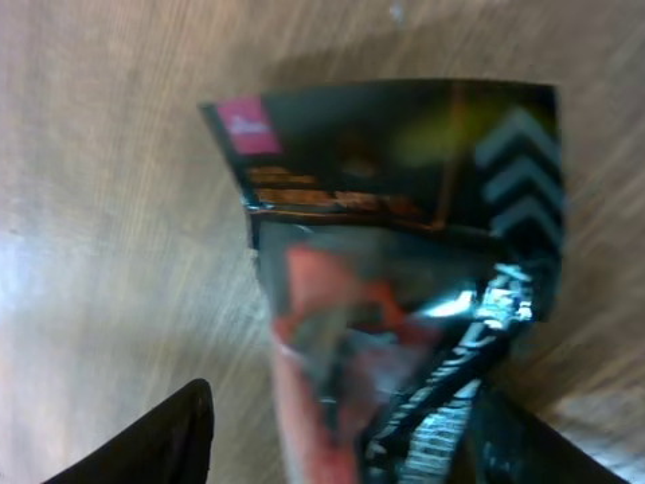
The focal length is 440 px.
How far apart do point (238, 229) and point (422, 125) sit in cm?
7.0

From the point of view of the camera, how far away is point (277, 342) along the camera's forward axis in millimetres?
105

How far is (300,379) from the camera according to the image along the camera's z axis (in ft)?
0.34

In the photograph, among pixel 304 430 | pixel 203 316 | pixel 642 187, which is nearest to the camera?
pixel 642 187

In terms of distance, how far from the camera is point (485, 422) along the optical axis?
0.08 metres

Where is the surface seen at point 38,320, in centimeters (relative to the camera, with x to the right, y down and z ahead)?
(-15.4, 4.3, 24.2)

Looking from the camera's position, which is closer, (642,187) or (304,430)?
(642,187)

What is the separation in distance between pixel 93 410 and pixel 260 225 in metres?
0.19

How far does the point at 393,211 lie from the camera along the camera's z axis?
0.280 ft

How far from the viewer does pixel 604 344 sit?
0.08m

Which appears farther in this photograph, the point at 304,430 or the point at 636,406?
the point at 304,430

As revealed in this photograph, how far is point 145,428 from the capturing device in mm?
71

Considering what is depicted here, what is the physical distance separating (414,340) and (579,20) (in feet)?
0.21

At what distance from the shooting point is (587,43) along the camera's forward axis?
2.77 inches

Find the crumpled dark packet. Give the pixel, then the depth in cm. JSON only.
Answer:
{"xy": [402, 242], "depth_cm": 8.5}

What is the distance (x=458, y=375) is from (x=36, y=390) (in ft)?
0.92

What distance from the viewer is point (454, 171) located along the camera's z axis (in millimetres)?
79

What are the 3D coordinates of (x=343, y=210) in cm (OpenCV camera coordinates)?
(0.4, -0.7, 9.0)
